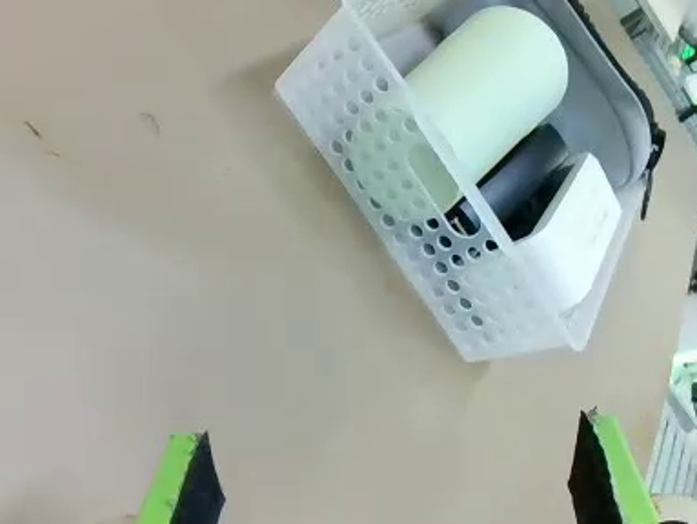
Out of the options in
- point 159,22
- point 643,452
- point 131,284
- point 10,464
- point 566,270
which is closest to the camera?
point 10,464

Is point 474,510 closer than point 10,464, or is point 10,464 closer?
point 10,464

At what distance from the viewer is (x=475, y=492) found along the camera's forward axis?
1.129 feet

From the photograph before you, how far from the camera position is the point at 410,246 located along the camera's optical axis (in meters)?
0.357

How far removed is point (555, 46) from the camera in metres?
0.380

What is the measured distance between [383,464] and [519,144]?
0.217m

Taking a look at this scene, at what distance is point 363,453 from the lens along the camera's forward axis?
0.303 metres

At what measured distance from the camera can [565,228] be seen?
0.355 meters

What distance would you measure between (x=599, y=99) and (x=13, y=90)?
38.7 centimetres

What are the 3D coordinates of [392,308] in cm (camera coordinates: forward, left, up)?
(35.2, -2.3, -2.5)

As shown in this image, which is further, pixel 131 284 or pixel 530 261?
pixel 530 261

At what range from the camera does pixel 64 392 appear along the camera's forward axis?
222 millimetres

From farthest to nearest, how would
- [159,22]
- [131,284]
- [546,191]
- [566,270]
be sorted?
1. [546,191]
2. [566,270]
3. [159,22]
4. [131,284]

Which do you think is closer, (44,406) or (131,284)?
(44,406)

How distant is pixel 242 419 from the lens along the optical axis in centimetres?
26.8

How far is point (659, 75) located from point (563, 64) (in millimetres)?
1673

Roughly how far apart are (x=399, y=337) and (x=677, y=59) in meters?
1.865

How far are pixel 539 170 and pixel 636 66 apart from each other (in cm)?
59.8

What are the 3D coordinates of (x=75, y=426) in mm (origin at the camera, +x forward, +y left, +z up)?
(221, 99, -60)

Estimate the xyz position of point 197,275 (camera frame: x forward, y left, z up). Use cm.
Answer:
(27.9, 6.5, -0.6)

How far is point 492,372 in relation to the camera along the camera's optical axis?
1.279 ft

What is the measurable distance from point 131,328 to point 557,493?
11.35 inches

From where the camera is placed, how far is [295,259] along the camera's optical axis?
31.9 cm
